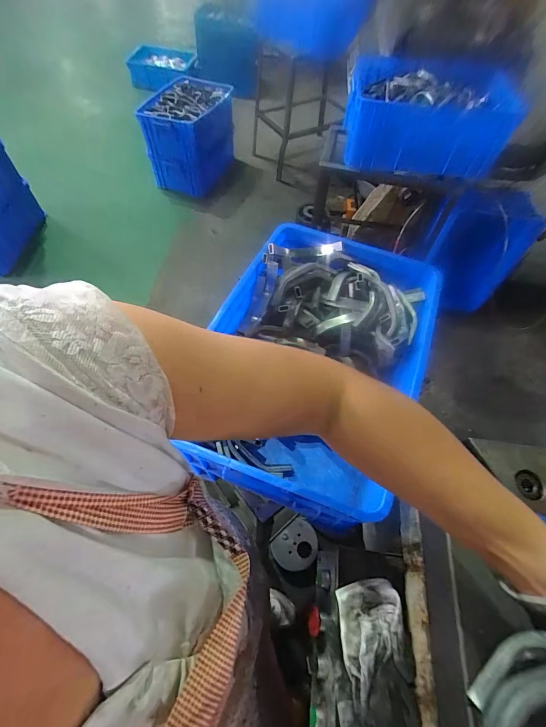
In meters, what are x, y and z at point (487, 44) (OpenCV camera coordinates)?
(0.715, -1.064, 1.128)

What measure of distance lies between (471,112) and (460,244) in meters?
0.513

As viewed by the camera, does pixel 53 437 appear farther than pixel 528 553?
No

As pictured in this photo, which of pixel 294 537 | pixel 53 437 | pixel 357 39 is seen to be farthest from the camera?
pixel 357 39

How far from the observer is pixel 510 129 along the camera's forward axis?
1029mm

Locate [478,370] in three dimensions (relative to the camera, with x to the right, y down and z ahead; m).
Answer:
(0.905, 0.030, 1.494)

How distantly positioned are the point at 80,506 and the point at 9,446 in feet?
0.133

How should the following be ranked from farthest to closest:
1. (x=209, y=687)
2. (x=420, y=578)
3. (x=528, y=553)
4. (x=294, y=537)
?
(x=294, y=537) > (x=420, y=578) > (x=528, y=553) > (x=209, y=687)

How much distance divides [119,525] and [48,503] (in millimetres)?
40

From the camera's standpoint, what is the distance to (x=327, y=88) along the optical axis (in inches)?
78.86

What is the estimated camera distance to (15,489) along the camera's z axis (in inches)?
5.43

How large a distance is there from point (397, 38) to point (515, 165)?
0.663 metres

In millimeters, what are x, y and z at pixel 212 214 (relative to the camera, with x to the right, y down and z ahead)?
(-370, -918, 2081)

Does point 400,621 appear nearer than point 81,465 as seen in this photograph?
No

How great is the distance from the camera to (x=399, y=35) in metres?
1.231

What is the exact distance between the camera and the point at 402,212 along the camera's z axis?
1.542 meters

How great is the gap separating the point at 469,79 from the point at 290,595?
1.818 metres

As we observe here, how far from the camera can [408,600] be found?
429 millimetres

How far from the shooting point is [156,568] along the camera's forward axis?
0.182m

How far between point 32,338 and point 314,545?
1.157 meters

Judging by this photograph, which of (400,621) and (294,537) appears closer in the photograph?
(400,621)

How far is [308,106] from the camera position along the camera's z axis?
2274 millimetres

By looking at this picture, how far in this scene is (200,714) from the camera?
7.40 inches
